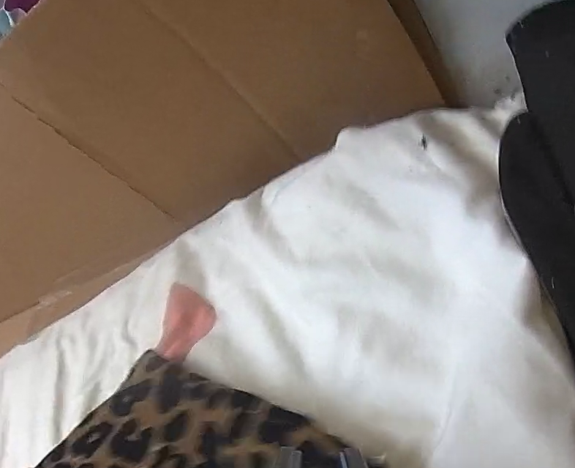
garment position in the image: <167, 428>
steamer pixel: Not found
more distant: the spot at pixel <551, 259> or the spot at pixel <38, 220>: spot at pixel <38, 220>
